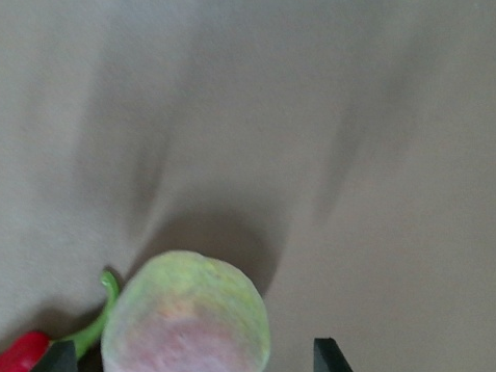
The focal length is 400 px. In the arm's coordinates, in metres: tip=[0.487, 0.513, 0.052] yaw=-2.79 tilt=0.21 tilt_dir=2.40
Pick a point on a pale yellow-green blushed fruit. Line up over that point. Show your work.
Pale yellow-green blushed fruit: pixel (186, 339)
Where the gripper would land: (195, 346)
Error right in the picture ≈ -0.003 m
Error up in the picture ≈ 0.009 m
Picture right, in the arm's axes = (cos(yaw), sin(yaw)) = (cos(-2.79), sin(-2.79)) = (-0.939, -0.344)
Picture up, in the arm's axes = (-sin(yaw), cos(yaw)) = (0.344, -0.939)
Move = error right · picture right + error up · picture up = -0.003 · (-0.939, -0.344) + 0.009 · (0.344, -0.939) = (0.006, -0.007) m
Goal = tip + move = (0.487, 0.513) + (0.006, -0.007) = (0.493, 0.506) m
Length of the move = √(0.006² + (-0.007)²) = 0.009 m
Lined up already (within 0.02 m)? 0.009 < 0.02, so yes
